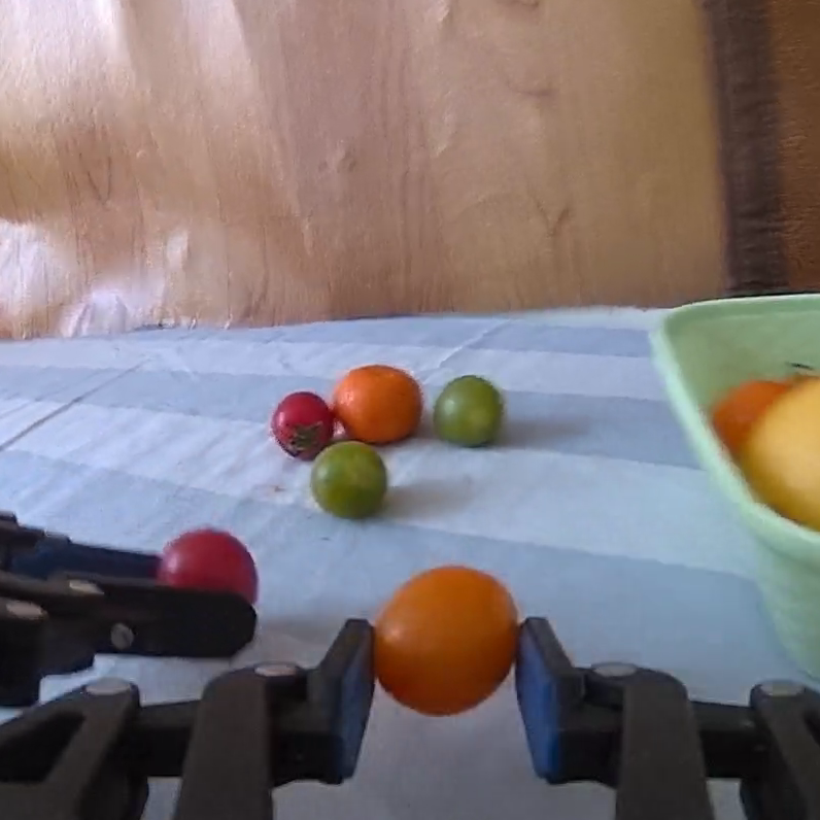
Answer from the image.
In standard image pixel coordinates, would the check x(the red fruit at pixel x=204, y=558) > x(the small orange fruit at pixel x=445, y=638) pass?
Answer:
No.
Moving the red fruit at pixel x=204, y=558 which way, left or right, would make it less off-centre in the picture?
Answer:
Right.
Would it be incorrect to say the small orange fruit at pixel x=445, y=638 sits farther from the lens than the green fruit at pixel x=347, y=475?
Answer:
Yes.
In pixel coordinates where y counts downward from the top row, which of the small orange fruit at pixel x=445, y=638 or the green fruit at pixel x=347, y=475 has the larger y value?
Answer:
The small orange fruit.
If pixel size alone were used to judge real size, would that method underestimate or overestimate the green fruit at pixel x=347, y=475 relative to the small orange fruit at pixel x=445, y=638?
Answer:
Underestimate.
